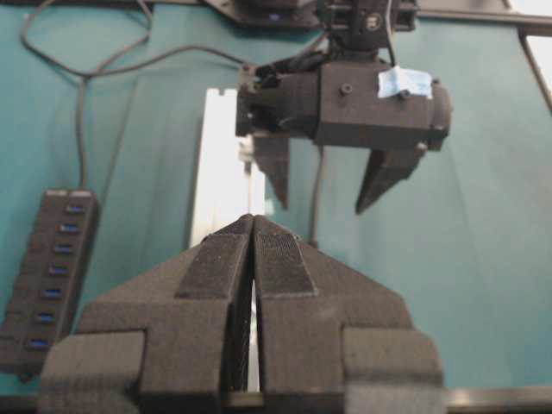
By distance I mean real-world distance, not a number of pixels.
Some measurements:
Q: How much distance lies between the point at 287,21 and the point at 464,165, point to point?
A: roughly 0.262m
Q: Any idea how far the point at 215,161 is from the point at 503,320?
A: It comes to 0.279m.
Q: How far back from the lens is the point at 464,165?
A: 0.536m.
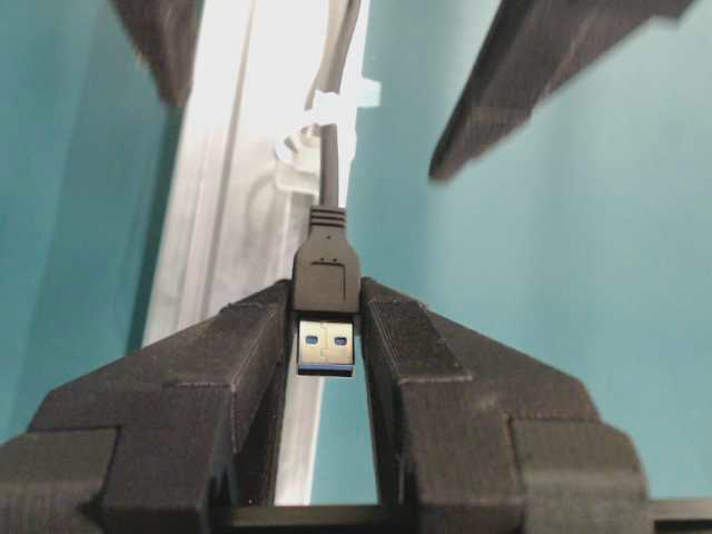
Q: How much distance lies between the point at 559,484 and the point at 422,372, point to point?
A: roughly 0.025m
Q: Any idea how far the point at 436,364 is from the point at 389,78?
A: It comes to 0.211m.
Q: How far back from the lens is the point at 422,372?
A: 0.091m.
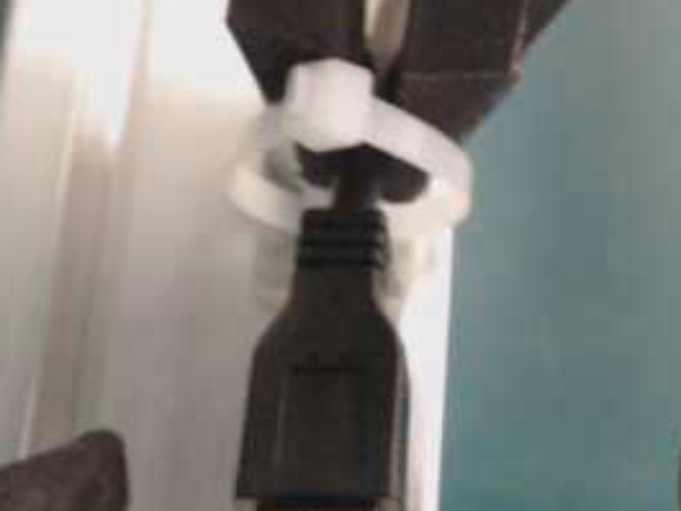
Q: How much distance lies between the point at 391,142 and the point at 191,14, point to point?
A: roughly 0.074m
Q: Any idea how far the point at 319,342 is from the point at 435,124?
A: It comes to 0.023m.
Q: How far back from the lens is the point at 391,142?
A: 0.153m.
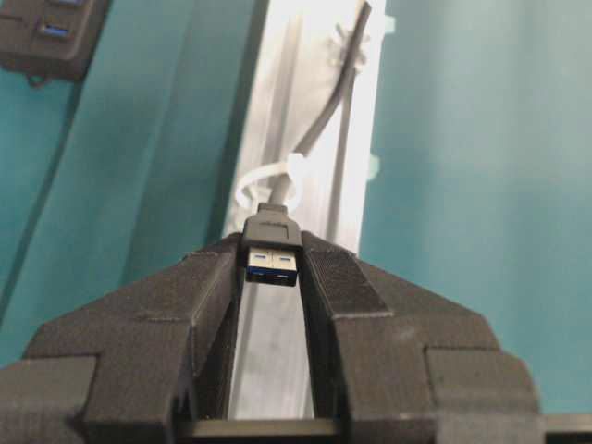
Q: How much distance lies between the point at 126,255 and the point at 517,81, point to point?
A: roughly 0.230m
Q: Any idea how far the point at 67,220 is from the point at 518,88?
A: It comes to 0.247m.
Q: How far back from the lens is the point at 518,88?
A: 0.325m.
